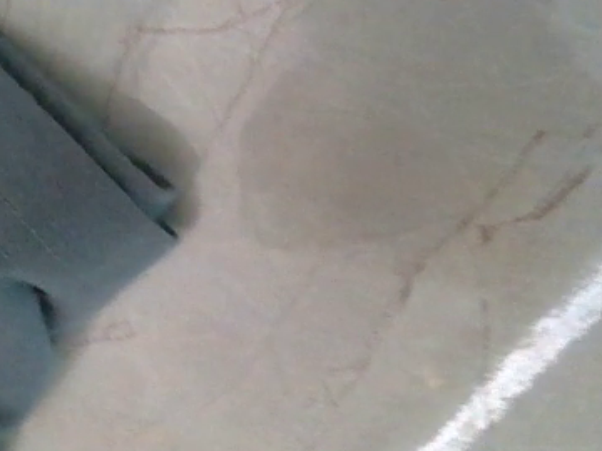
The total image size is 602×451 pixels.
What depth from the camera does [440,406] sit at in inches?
5.22

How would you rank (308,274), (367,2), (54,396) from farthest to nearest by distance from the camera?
(54,396) → (308,274) → (367,2)

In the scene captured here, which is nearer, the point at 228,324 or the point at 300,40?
the point at 300,40

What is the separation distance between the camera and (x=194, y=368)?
141 millimetres

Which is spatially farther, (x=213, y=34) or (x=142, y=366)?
(x=142, y=366)

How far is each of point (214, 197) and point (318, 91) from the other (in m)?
0.028

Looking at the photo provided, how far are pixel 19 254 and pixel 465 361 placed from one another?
93 mm

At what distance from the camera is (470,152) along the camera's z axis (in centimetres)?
11.3

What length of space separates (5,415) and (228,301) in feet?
0.227

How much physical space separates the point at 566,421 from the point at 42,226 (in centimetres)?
10.9

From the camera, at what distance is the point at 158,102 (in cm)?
11.9

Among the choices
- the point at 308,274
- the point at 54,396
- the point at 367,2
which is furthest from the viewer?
the point at 54,396

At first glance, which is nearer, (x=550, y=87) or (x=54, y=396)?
(x=550, y=87)

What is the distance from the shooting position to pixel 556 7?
0.335ft

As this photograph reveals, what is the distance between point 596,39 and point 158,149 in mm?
74

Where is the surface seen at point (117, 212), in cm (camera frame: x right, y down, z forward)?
(-3.6, -0.2, 12.6)

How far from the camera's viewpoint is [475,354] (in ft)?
0.416

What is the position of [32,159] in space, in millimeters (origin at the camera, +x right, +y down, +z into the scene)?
(-53, -13, 126)

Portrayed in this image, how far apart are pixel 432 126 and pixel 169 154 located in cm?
4.7

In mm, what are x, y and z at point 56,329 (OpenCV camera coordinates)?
(-56, 24, 143)

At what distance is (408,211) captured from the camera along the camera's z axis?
11.8 cm

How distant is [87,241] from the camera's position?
128 mm

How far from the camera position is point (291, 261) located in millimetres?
126
